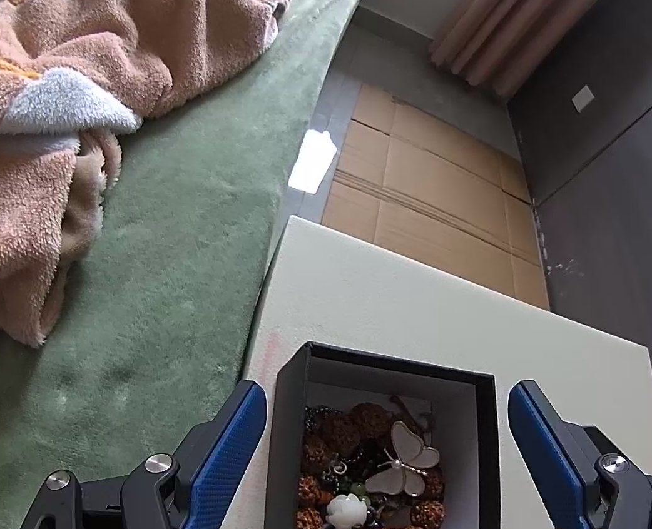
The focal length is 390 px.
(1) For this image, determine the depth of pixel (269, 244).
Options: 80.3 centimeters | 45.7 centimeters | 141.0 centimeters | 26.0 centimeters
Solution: 26.0 centimeters
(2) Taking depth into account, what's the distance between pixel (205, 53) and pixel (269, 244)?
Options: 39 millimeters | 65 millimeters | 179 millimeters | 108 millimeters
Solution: 179 millimeters
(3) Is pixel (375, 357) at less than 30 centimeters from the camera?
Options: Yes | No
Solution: Yes
